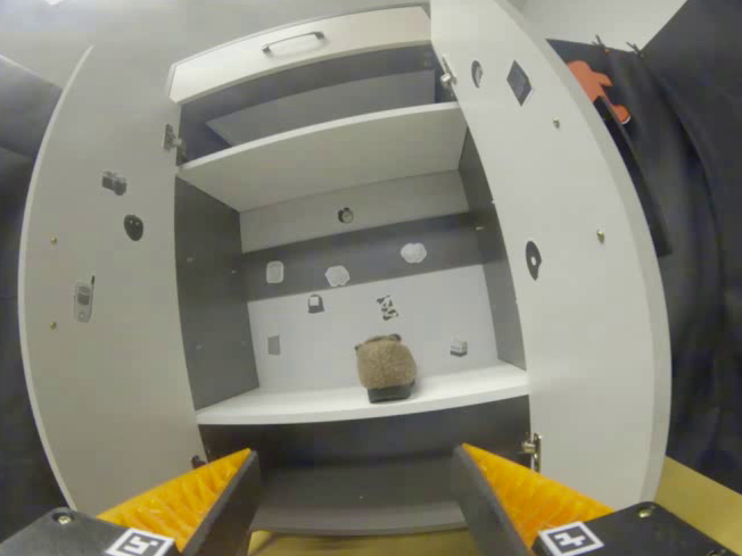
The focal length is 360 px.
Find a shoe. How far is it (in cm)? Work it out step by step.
Position in the image: (382, 356)
Opposite edges: (357, 371), (415, 364)
Size in the image = sqrt((415 - 357)^2 + (371 - 364)^2) = 58 px
Actual size: about 7.3 cm
Depth = focal length * actual size / size in the image = 360 * 7.3 / 58 = 45.3 cm
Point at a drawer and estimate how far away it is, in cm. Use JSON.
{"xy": [302, 43], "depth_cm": 49.8}
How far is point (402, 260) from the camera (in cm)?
72.5
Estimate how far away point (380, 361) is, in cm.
43.7
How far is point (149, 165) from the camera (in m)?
0.45
